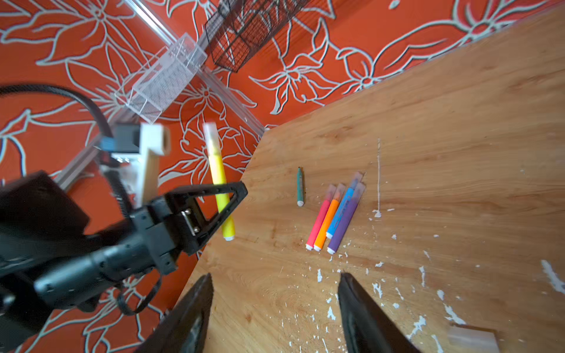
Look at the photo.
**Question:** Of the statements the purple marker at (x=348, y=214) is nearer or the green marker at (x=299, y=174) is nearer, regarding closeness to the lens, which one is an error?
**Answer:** the green marker is nearer

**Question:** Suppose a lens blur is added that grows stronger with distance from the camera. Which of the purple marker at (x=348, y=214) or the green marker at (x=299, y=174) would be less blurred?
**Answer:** the purple marker

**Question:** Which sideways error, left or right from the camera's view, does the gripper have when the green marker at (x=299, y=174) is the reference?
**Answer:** left

